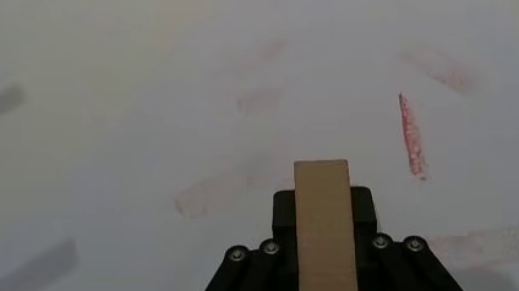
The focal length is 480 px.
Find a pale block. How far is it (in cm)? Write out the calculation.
Position in the image: (323, 230)
Endpoints: (297, 232), (353, 229)
Size in the image = √((353 − 297)² + (232 − 229)²) = 56 px
Physical size ≈ 1.7 cm
Distance from the camera = focal length × physical size ÷ size in the image = 480 × 1.7 ÷ 56 = 14.6 cm
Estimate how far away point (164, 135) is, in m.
0.217
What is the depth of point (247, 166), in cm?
20.5
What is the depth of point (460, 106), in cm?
20.4
